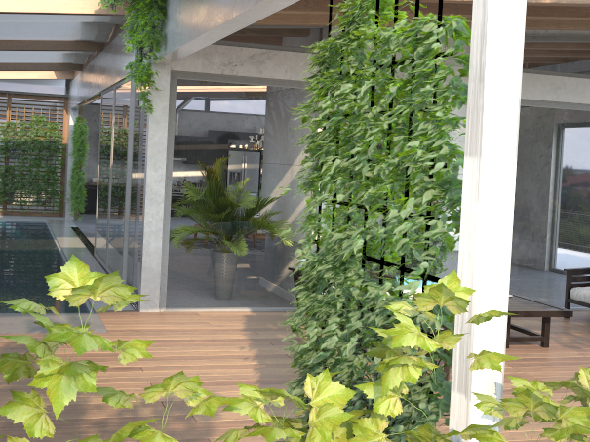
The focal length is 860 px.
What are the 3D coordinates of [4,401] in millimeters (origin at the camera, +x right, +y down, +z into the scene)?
(-1981, 1228, 5909)

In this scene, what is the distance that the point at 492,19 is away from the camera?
2.84 m

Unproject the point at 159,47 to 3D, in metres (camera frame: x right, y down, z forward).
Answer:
(-1.33, -1.71, 8.41)

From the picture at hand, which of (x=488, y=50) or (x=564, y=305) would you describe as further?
(x=564, y=305)

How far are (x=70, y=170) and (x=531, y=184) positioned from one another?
13.4 meters

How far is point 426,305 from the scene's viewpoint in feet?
7.52

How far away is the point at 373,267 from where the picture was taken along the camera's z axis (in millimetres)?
3740

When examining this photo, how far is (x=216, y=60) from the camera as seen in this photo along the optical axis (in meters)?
9.48

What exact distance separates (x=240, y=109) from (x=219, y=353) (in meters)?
3.13

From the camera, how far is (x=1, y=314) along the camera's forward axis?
8.91 m

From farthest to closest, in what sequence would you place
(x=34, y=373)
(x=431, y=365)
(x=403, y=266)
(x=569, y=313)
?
1. (x=569, y=313)
2. (x=403, y=266)
3. (x=431, y=365)
4. (x=34, y=373)

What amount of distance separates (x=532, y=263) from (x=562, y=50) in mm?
2730

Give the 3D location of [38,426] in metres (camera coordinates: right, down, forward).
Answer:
(-0.56, 0.45, 1.89)

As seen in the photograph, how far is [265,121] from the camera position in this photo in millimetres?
9788

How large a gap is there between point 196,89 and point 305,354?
5.65 meters

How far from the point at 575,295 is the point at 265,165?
403 cm

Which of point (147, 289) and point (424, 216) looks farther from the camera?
point (147, 289)

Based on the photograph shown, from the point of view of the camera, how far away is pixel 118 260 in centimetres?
1142

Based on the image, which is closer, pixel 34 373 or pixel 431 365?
pixel 34 373

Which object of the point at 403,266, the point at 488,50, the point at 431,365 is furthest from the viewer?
the point at 403,266

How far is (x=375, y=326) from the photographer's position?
11.4 ft

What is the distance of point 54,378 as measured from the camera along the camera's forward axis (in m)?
1.86

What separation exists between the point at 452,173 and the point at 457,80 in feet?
1.21
